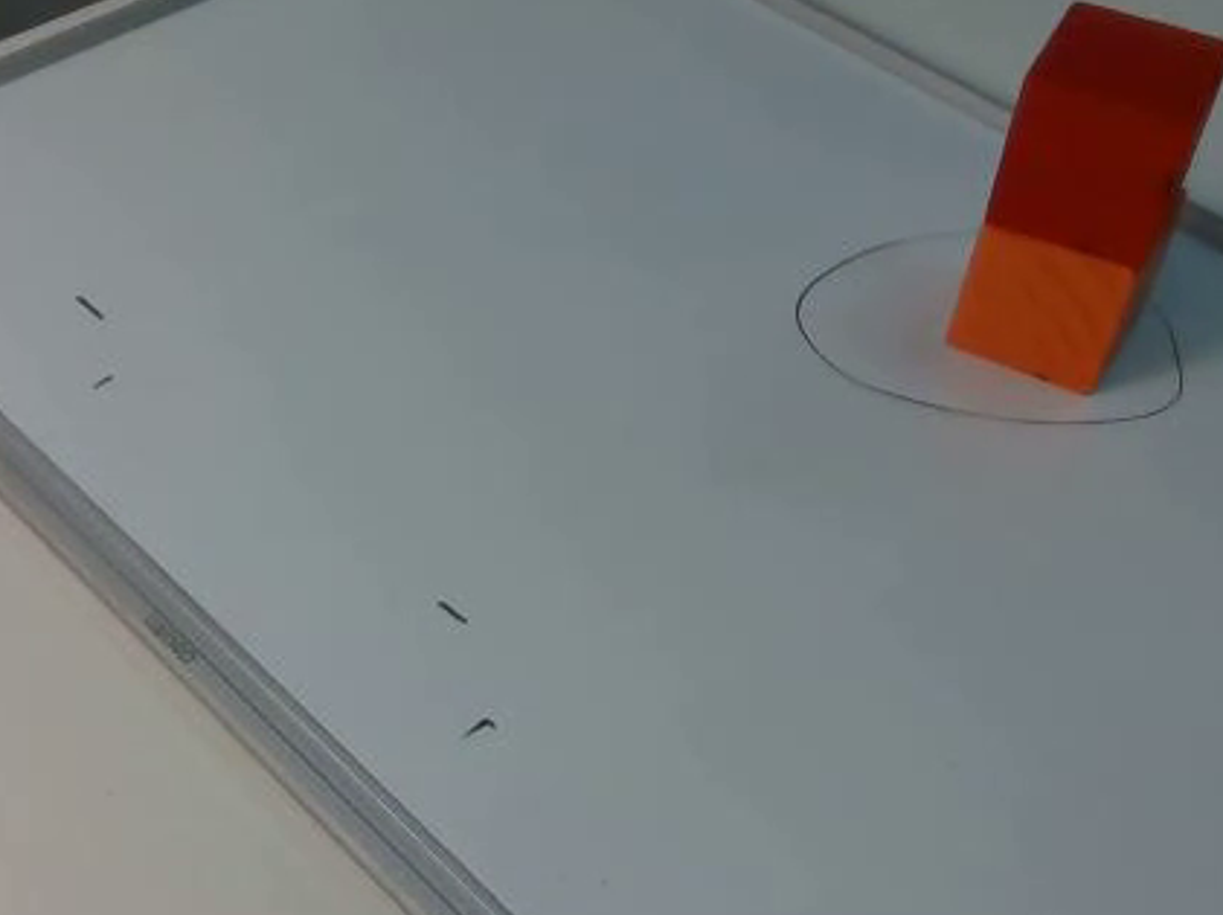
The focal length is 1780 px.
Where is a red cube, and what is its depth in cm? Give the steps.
Location: (1116, 117)
Opposite edges: (1020, 372), (1144, 18)
Size in pixels = √((1144 - 1020)² + (372 - 18)²) = 375 px
True size ≈ 11.0 cm
Distance from the camera = focal length · true size / size in pixels = 1780 · 11.0 / 375 = 52.2 cm
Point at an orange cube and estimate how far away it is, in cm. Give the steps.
Location: (1053, 303)
Opposite edges: (1022, 376), (1143, 19)
Size in pixels = √((1143 - 1022)² + (376 - 19)²) = 377 px
True size ≈ 11.1 cm
Distance from the camera = focal length · true size / size in pixels = 1780 · 11.1 / 377 = 52.4 cm
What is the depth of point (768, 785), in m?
0.474
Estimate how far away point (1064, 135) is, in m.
0.517
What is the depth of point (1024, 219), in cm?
54.2
